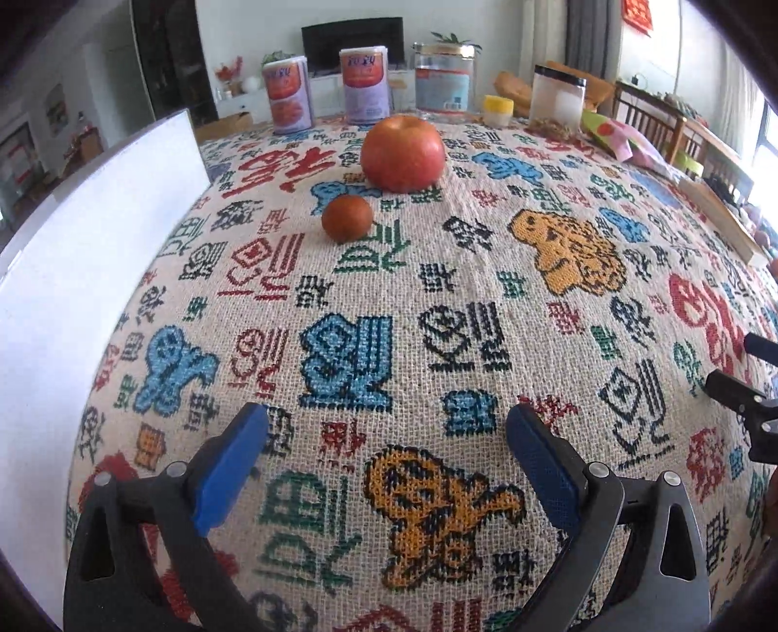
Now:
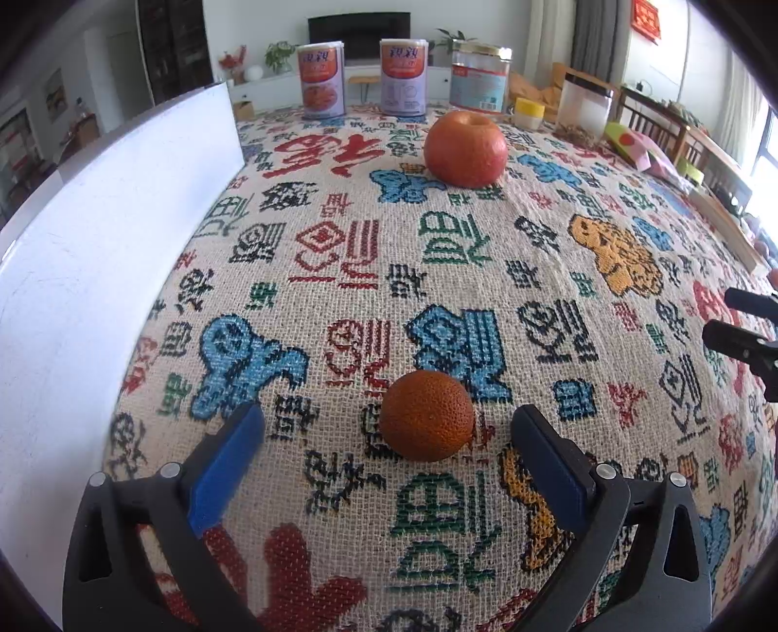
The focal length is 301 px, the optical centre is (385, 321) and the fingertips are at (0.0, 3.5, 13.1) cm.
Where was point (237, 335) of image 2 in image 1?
[173, 343]
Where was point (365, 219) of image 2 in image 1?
[293, 233]
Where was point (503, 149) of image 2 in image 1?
[437, 150]
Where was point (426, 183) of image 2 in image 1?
[362, 191]
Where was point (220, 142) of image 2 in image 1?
[180, 169]
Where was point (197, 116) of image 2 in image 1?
[160, 146]
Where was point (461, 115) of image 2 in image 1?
[395, 120]
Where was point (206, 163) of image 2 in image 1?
[169, 189]
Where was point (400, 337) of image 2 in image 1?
[294, 344]
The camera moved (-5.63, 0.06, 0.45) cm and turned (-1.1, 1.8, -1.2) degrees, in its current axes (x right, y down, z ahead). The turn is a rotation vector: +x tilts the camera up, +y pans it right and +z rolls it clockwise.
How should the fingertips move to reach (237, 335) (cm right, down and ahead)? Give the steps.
Same point in image 1: (173, 343)
Lens distortion: too large to triangulate
Estimated depth: about 13.8 cm
Right of the camera: about -7.5 cm
Down from the camera: about 0.7 cm
Offset = (right, down, depth) - fingertips = (-7.5, 0.7, 13.8) - (0.0, 3.5, 13.1) = (-7.5, -2.8, 0.7) cm
If I closed now, would that point be between the fingertips? no
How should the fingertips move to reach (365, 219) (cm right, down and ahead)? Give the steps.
Same point in image 1: (293, 233)
Lens distortion: small
Without the rotation = (293, 233) rotated by (1.1, -1.8, 1.2) degrees = (284, 224)
Disparity in x = 284 - 365 = -81 px
Pixels from centre = 284 - 385 = -101 px
Depth = (focal length * move right - pixels from centre * move ahead) / disparity = (301 * (-5.63) - (-101) * 0.45) / (-81) = (-1694.63 - (-45.45)) / (-81) = -1649.18 / (-81) = 20.4 cm
Right of the camera: about -1.4 cm
Down from the camera: about -7.3 cm
Offset = (right, down, depth) - fingertips = (-1.4, -7.3, 20.4) - (0.0, 3.5, 13.1) = (-1.4, -10.8, 7.3) cm
If I closed now, would that point be between the fingertips? no
